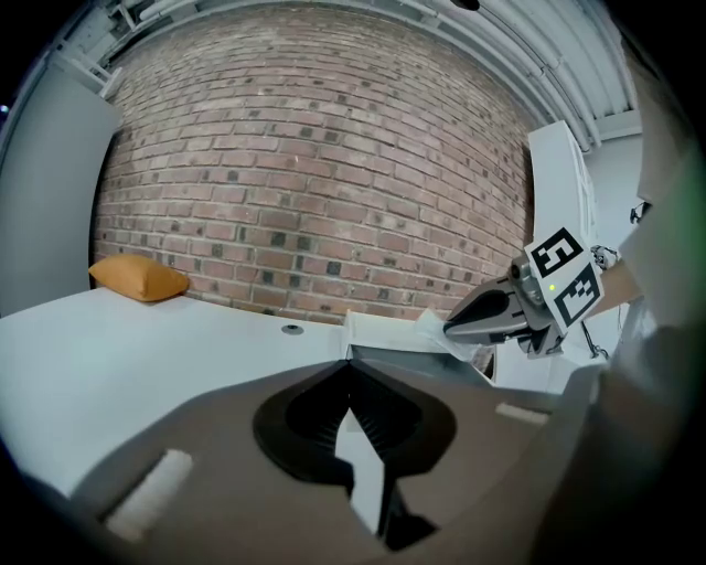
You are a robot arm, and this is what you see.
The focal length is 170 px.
depth reading for the package located at 439,331: 21.1 cm
depth reading for the brick wall located at 298,166: 42.9 cm
depth reading for the point at 363,128: 43.5 cm
depth reading for the container located at 403,356: 29.0 cm
depth reading for the point at 237,302: 46.6 cm
depth reading for the point at 487,242: 59.3 cm
distance between the brick wall located at 298,166 and the package located at 439,331: 54.3 cm
